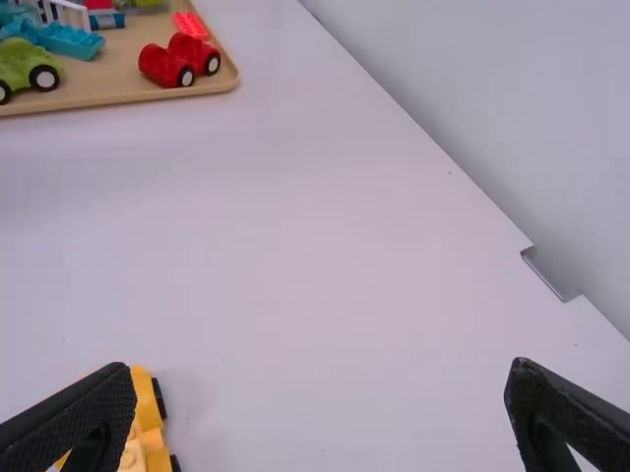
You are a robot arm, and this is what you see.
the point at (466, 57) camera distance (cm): 46
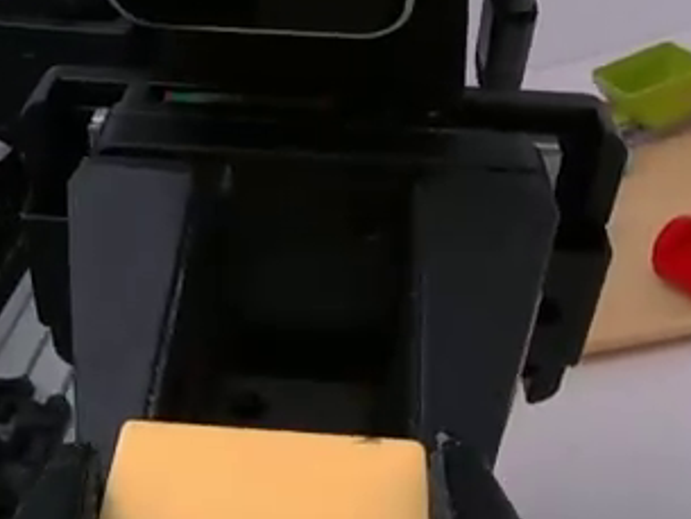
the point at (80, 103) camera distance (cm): 15
